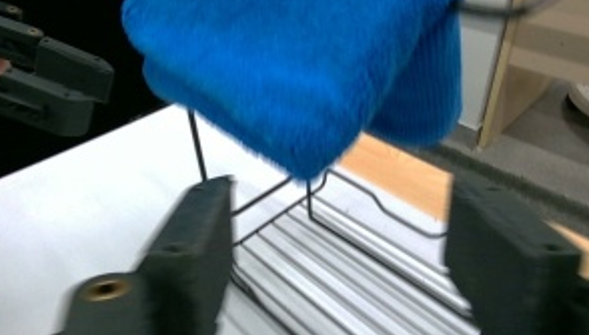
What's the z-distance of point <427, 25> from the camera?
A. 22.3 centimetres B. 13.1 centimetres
B. 13.1 centimetres

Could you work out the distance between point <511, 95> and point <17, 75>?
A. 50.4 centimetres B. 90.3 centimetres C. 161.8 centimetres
C. 161.8 centimetres

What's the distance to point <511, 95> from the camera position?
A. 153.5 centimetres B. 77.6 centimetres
A. 153.5 centimetres

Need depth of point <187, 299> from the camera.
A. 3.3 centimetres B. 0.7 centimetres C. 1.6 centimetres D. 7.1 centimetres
D. 7.1 centimetres

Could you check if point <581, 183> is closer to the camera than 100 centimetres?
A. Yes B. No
B. No

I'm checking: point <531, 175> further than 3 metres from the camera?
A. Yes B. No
B. No

